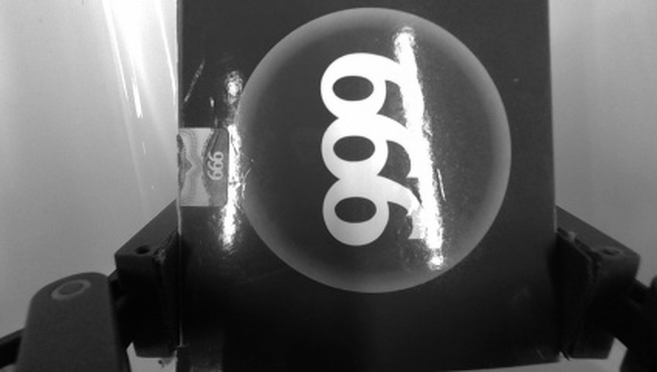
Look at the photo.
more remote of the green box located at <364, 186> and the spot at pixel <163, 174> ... the spot at pixel <163, 174>
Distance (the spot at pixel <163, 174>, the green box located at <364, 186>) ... 132 mm
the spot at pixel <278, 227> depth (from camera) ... 59 mm
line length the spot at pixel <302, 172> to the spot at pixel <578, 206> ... 221 mm
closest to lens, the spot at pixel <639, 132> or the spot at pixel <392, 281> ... the spot at pixel <392, 281>
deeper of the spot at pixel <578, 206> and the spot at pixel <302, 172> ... the spot at pixel <578, 206>
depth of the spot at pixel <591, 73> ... 192 mm
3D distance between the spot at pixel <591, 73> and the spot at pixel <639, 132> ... 53 mm
